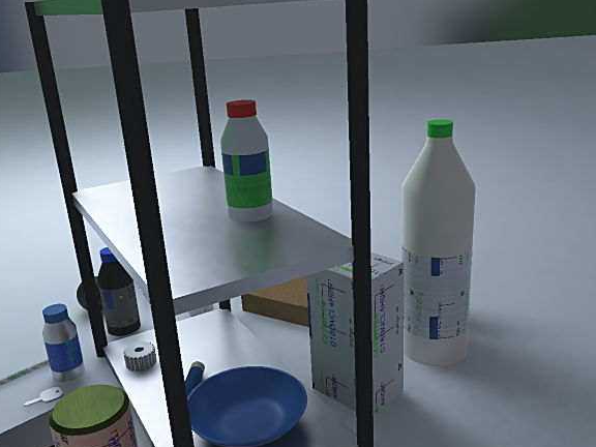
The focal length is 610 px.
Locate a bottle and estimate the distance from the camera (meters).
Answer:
(246, 164), 0.612 meters

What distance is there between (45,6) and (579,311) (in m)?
0.81

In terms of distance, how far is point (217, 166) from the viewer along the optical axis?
1806mm

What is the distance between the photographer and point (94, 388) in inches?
23.55

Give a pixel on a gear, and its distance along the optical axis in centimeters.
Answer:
(140,356), 78.5 centimeters

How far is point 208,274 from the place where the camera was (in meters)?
0.52

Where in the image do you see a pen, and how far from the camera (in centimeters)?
(6, 379), 80.5 centimeters

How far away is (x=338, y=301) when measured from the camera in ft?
2.22

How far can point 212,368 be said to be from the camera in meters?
0.79

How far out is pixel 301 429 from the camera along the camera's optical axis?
66.6cm

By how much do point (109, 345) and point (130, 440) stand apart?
0.30 m

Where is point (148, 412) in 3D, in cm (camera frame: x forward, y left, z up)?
(70.9, 17.6, -22.2)

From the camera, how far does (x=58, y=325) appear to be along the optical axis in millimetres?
781

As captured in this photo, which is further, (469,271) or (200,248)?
(469,271)

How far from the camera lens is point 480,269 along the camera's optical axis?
1.05m

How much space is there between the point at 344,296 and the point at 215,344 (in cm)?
25.5

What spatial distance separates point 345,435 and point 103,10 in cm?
48.4

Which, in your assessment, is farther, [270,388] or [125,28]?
[270,388]

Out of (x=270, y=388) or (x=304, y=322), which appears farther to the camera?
(x=304, y=322)

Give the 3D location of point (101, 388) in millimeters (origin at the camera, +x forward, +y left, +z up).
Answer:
(597, 194, -164)
